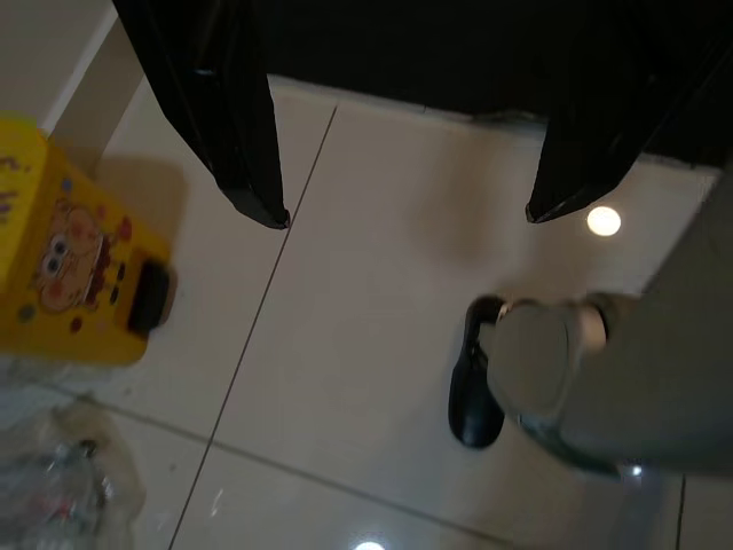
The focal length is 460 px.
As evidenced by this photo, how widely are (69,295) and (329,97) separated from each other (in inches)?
17.57

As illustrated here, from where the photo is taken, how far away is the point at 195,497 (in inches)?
20.80

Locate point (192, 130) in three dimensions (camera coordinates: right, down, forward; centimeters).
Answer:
(-2.8, -2.5, 7.4)

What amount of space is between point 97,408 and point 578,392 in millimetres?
550

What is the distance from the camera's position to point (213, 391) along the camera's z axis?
56.8cm

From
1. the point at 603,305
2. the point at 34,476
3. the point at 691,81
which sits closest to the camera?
the point at 691,81

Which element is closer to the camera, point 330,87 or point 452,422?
point 452,422

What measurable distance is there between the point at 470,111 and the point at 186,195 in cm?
42.2

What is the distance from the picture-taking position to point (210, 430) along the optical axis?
0.554 metres

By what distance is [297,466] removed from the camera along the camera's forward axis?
0.543 m

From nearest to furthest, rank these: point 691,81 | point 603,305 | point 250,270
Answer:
point 691,81 → point 603,305 → point 250,270

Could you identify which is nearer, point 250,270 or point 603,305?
point 603,305

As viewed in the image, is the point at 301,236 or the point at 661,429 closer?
the point at 661,429

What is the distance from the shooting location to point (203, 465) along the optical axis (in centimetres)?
54.0

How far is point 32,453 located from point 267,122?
1.738 feet

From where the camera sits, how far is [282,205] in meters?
0.107

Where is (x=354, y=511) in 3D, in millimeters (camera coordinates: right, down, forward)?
(-14, 266, 526)

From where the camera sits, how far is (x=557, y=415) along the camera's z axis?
256 millimetres

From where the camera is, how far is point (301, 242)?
2.044 ft

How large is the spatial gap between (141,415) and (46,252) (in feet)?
0.863

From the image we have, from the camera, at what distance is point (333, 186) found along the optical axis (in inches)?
25.21

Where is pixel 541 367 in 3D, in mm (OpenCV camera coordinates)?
(110, 53, 284)

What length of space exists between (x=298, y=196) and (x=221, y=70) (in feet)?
1.913
